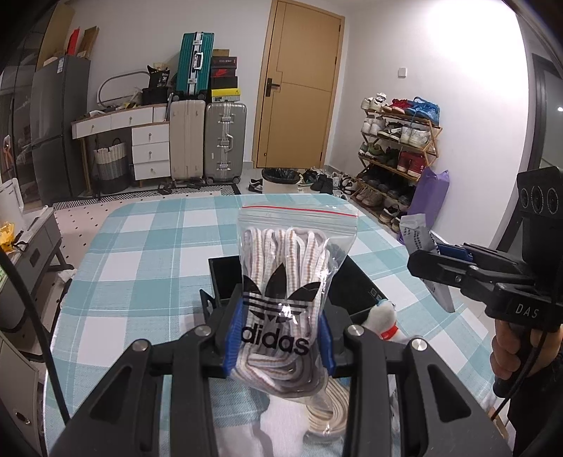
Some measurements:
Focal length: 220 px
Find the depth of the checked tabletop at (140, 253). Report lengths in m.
Roughly 0.330 m from the viewpoint.
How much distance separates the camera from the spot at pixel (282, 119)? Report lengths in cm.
Somewhere near 218.9 cm.
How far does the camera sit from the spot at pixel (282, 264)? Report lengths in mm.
That's 112 mm.
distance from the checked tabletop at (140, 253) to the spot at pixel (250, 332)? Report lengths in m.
approx 0.335 m
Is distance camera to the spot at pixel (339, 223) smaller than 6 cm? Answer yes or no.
no
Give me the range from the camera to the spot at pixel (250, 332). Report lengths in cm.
It's about 9.4 cm away.
